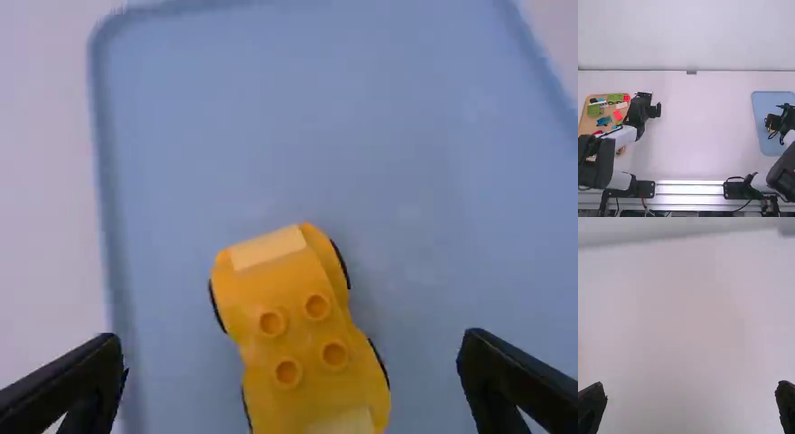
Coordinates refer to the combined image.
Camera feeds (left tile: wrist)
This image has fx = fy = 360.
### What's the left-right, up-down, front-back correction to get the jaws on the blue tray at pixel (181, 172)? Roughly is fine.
left by 0.06 m, then up by 0.01 m, then forward by 0.12 m

